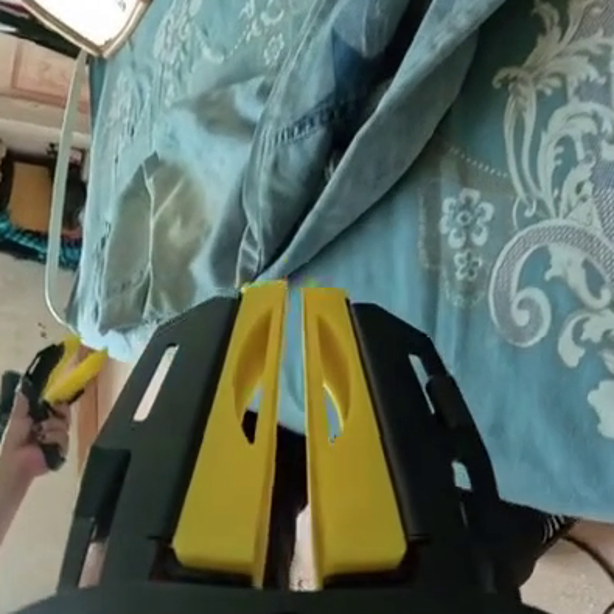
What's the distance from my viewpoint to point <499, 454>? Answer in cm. 24.9cm
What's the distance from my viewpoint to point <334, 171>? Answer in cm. 31.7cm
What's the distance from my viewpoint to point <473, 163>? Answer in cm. 27.4cm
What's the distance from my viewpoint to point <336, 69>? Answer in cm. 30.3cm
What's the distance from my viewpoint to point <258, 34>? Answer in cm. 51.5cm
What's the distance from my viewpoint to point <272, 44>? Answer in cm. 48.9cm
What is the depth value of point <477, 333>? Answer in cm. 26.5cm
